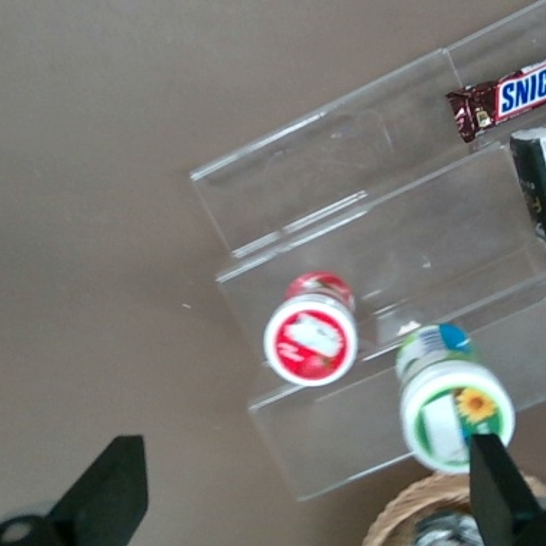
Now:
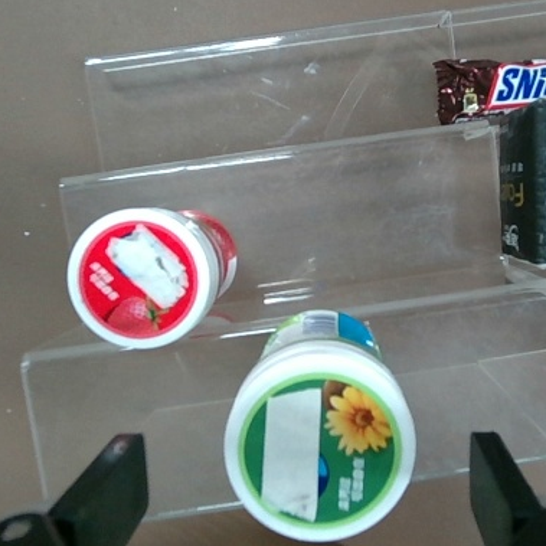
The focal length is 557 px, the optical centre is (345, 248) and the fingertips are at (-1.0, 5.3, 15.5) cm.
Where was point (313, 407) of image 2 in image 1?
[448, 405]
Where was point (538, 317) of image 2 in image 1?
out of view
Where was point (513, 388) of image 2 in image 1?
out of view
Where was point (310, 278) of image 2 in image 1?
[406, 292]
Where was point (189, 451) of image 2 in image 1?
[368, 432]
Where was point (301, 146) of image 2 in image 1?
[370, 200]
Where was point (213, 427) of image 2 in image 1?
[379, 413]
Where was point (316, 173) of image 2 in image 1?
[388, 219]
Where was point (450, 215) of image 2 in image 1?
[492, 218]
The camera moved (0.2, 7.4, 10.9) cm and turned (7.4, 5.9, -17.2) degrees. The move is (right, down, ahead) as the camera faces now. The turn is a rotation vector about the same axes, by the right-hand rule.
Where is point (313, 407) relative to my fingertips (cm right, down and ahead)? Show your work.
Match in image 1: (448, 405)
Lens distortion: small
Without the rotation = (448, 405) rotated by (-7.4, -5.9, 17.2) degrees = (330, 499)
Shift in y = 499 − 407 = 92 px
Pixels from centre = 499 − 248 = 251 px
Depth = (focal length × move down − pixels from centre × move ahead) / shift = (557 × 7.4 − 251 × 10.9) / 92 = (4121.8 − 2735.9) / 92 = 1385.9 / 92 = 15.1 cm
Right of the camera = (x − centre x) × depth / focal length = (313 − 345) × 15.1 / 557 = -0.9 cm
Down from the camera = (y − centre y) × depth / focal length = (407 − 248) × 15.1 / 557 = 4.3 cm
Offset = (right, down, depth) − fingertips = (-0.9, 4.3, 15.1) − (-1.0, 5.3, 15.5) = (0.1, -1.0, -0.4) cm
Between the fingers? maybe
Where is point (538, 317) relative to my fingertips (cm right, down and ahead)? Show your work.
Match in image 1: out of view, so can't triangulate
Estimated depth ≈ 24.2 cm
Right of the camera = (x − centre x) × depth / focal length = (538 − 345) × 24.2 / 557 = 8.4 cm
Down from the camera = (y − centre y) × depth / focal length = (317 − 248) × 24.2 / 557 = 3.0 cm
Offset = (right, down, depth) − fingertips = (8.4, 3.0, 24.2) − (-1.0, 5.3, 15.5) = (9.4, -2.3, 8.7) cm
Between the fingers? no
